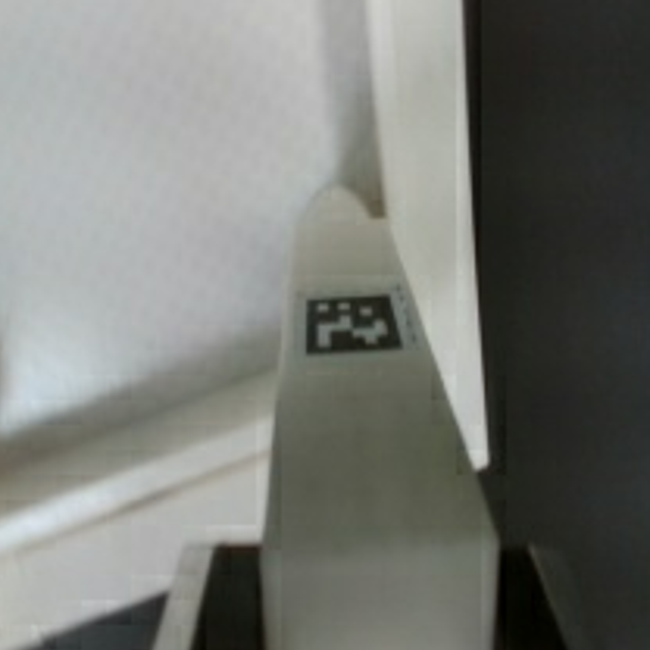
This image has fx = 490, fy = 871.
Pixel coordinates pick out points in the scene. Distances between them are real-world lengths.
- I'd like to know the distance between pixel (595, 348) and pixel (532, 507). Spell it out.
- five centimetres
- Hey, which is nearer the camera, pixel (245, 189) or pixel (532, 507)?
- pixel (245, 189)
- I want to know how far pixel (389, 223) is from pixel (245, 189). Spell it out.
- six centimetres
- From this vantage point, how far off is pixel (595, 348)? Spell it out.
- twenty centimetres
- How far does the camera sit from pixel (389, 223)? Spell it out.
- seventeen centimetres
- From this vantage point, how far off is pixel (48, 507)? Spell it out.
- eighteen centimetres
